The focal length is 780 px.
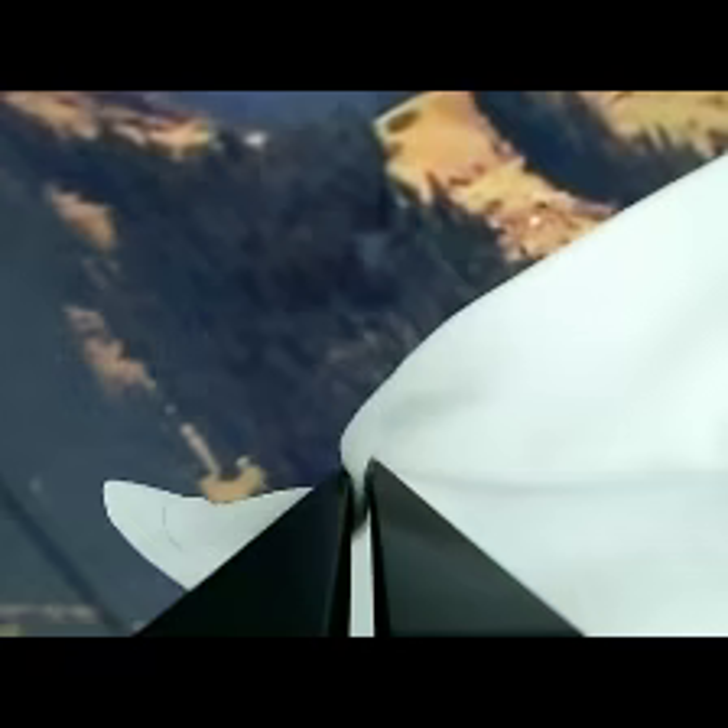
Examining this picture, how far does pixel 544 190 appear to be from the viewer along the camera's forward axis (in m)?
0.247

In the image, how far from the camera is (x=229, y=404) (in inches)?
11.41

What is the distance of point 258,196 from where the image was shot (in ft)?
0.858

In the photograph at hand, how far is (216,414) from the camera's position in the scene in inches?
11.49

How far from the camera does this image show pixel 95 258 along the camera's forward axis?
278mm

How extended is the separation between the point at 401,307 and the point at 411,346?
0.047 ft

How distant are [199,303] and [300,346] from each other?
0.039 metres

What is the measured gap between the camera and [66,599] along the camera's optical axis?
12.95 inches

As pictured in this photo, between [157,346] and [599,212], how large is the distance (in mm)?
159

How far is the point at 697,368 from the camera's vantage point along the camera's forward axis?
24.8 centimetres

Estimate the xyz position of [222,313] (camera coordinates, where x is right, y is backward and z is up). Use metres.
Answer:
(-0.042, -0.278, 0.022)

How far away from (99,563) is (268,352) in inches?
4.73

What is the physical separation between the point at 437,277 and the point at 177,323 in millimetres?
94

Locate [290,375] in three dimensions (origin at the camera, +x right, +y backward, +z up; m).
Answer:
(-0.018, -0.282, 0.000)

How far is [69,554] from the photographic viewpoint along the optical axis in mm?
321

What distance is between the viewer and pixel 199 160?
0.261 m

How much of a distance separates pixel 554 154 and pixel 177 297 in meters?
0.136

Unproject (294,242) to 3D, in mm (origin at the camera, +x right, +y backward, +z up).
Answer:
(-16, -265, 45)
